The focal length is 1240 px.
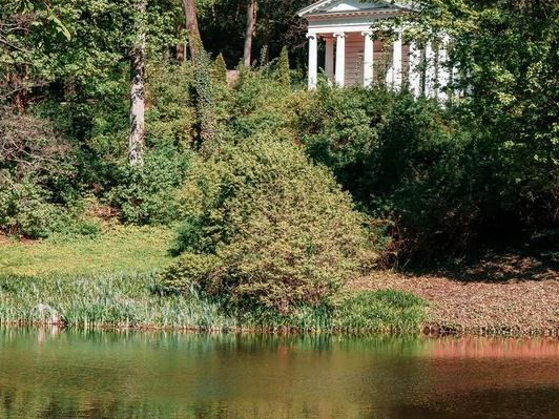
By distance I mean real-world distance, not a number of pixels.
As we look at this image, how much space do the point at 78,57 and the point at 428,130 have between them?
35.7ft

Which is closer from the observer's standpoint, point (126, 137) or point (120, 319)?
point (120, 319)

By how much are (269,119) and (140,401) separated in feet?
79.8

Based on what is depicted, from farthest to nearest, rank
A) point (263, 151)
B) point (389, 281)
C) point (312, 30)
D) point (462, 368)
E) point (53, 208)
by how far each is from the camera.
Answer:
point (312, 30)
point (53, 208)
point (389, 281)
point (263, 151)
point (462, 368)

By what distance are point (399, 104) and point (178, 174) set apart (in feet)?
24.1

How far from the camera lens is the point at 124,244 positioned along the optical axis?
118ft

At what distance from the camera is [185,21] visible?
5245cm

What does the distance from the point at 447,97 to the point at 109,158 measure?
38.0 ft

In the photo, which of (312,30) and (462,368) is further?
(312,30)

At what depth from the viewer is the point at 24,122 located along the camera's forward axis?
111ft

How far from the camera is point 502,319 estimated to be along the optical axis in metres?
28.1

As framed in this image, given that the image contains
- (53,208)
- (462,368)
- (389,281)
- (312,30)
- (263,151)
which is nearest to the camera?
(462,368)

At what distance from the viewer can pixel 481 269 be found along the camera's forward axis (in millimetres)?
32952

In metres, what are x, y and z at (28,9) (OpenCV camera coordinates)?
(-2.59, -2.07, 12.72)

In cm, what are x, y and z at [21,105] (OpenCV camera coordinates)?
(-845, -341, 4028)

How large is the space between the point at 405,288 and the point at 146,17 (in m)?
14.0

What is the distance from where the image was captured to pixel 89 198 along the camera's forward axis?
3934 cm

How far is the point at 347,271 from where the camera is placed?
87.1 feet

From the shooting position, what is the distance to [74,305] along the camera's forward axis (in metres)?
27.0

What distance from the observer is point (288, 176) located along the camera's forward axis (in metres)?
26.5

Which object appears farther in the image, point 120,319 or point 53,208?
point 53,208

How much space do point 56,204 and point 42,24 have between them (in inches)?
1072

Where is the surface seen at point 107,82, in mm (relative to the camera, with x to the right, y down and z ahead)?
(-5406, -4006, 38877)
